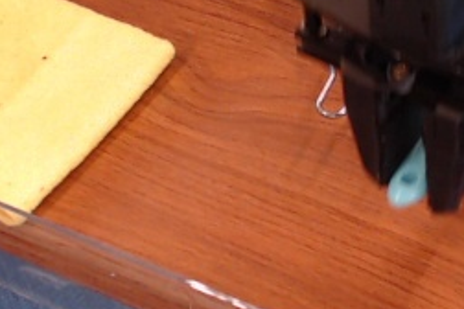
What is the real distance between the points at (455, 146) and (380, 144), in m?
0.038
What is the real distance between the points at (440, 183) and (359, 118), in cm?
3.4
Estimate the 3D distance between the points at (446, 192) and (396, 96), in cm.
3.6
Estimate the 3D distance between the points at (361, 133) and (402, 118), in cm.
1.7
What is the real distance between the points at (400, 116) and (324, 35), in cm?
3.8
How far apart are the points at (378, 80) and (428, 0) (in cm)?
4.7
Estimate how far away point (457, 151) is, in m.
0.345
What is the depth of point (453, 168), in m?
0.352
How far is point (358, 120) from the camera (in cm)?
36.8
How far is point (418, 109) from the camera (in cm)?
38.9
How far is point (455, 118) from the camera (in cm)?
33.7
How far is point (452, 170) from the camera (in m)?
0.353
